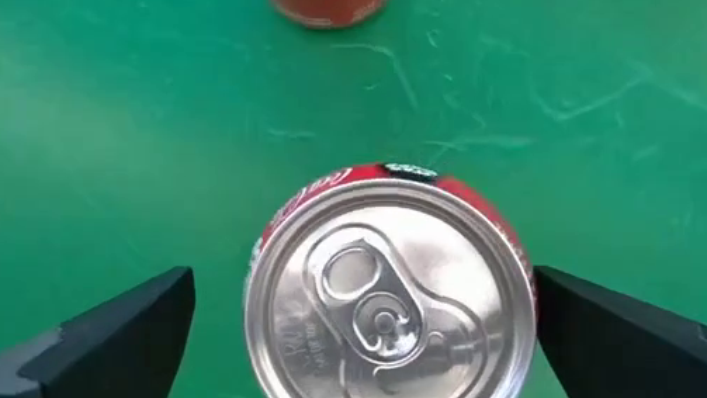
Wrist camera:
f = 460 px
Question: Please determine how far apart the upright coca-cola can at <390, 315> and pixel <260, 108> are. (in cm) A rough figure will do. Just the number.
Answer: 15

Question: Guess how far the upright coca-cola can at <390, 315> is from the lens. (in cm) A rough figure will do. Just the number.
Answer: 9

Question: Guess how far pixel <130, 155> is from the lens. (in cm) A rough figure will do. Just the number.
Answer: 22

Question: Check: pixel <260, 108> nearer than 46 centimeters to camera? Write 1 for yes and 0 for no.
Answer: 1

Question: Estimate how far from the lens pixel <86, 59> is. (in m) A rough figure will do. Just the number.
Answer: 0.23

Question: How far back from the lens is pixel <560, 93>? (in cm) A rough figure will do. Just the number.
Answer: 21

